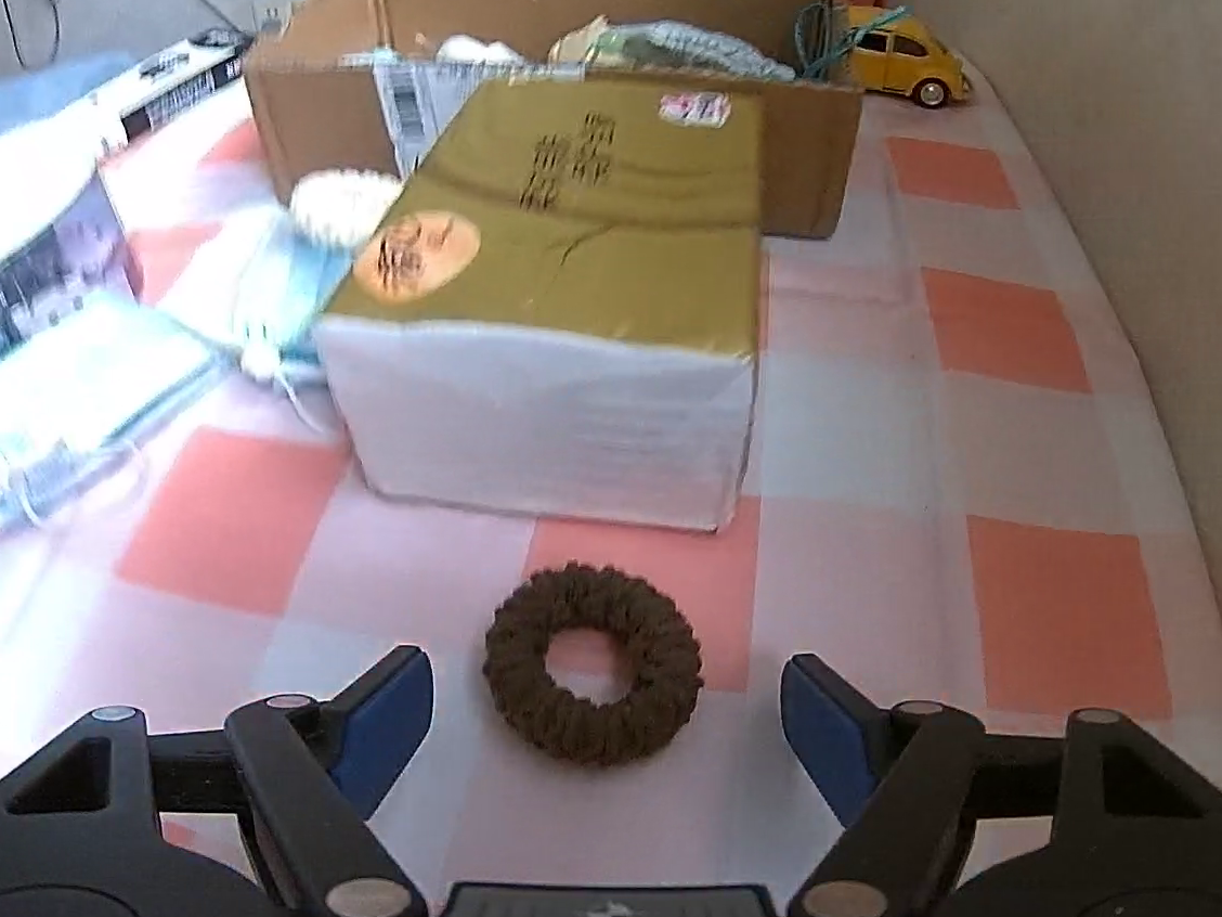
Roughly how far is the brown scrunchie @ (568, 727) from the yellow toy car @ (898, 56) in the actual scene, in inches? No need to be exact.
15 in.
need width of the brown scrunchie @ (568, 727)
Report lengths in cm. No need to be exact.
5 cm.
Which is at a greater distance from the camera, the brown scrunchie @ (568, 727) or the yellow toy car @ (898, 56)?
The yellow toy car.
